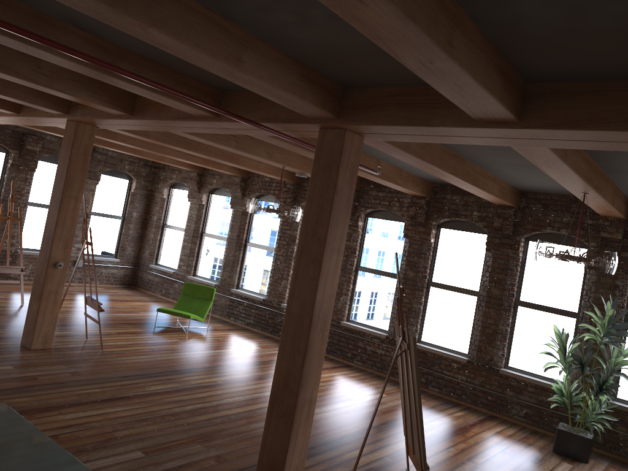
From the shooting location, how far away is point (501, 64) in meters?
3.19

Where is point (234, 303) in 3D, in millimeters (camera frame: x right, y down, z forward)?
(-1700, 2001, 11629)

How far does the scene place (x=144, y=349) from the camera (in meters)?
8.19

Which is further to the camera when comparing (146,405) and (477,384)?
(477,384)

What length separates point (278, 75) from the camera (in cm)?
384

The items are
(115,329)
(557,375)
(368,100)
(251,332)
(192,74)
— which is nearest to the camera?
(368,100)

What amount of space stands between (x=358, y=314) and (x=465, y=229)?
253 centimetres

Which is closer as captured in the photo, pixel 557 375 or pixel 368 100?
pixel 368 100

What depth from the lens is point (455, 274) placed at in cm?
897

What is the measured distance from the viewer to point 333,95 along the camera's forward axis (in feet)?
14.3

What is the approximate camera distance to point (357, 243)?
10.1m

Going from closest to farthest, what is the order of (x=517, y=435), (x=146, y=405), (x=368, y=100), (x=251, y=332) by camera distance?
1. (x=368, y=100)
2. (x=146, y=405)
3. (x=517, y=435)
4. (x=251, y=332)

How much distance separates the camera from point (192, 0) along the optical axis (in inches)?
126

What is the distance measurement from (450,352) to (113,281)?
8548 mm

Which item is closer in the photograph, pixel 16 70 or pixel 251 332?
pixel 16 70

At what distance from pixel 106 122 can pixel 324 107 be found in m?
3.82

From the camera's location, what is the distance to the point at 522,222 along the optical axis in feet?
27.0

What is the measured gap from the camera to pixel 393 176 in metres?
8.14

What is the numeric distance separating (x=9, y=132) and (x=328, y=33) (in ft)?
32.9

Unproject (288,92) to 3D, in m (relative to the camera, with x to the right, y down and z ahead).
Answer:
(-0.18, -0.86, 3.94)

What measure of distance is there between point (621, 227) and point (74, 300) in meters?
9.71

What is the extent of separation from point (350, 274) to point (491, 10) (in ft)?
25.3

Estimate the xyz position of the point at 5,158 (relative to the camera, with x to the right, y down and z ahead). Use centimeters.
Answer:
(-642, -108, 1130)
